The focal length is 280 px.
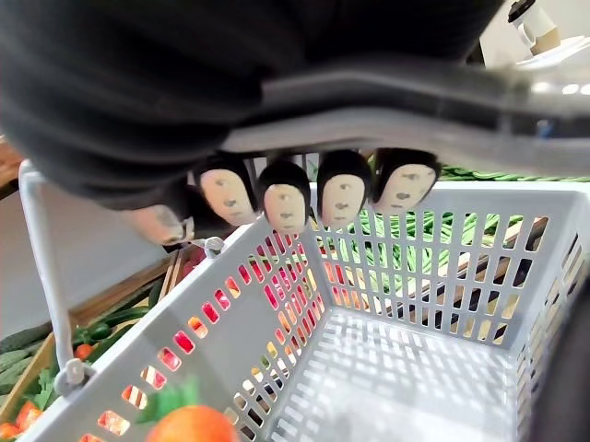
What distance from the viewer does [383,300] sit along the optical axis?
1.070 feet

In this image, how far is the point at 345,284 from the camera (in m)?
0.354

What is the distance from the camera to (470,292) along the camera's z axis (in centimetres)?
25.8

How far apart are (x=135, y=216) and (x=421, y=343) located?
32.0 centimetres

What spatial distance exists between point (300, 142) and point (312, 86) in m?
0.013

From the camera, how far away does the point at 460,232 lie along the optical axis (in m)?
0.232

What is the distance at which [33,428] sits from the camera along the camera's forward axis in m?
0.150

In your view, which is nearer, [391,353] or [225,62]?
[225,62]

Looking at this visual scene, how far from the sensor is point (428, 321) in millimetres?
304

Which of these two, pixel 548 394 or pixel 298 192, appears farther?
pixel 548 394

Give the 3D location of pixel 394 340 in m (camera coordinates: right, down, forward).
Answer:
(0.119, 0.123, 0.317)

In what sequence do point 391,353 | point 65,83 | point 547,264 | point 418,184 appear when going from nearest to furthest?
point 65,83 → point 418,184 → point 547,264 → point 391,353

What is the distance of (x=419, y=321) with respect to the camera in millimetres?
309

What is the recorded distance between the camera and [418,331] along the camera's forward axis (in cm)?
31.6

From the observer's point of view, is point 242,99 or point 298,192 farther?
point 298,192

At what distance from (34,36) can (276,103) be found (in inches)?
1.57

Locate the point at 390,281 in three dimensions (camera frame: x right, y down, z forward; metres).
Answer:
(0.109, 0.053, 0.299)

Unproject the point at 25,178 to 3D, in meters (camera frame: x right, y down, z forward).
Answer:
(-0.094, -0.019, 0.099)

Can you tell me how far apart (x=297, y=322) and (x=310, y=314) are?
0.143 ft

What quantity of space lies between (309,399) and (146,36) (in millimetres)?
325

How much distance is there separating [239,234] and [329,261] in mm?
132

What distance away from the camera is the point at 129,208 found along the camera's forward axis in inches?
2.92

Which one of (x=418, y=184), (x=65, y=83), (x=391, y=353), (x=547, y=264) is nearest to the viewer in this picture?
(x=65, y=83)
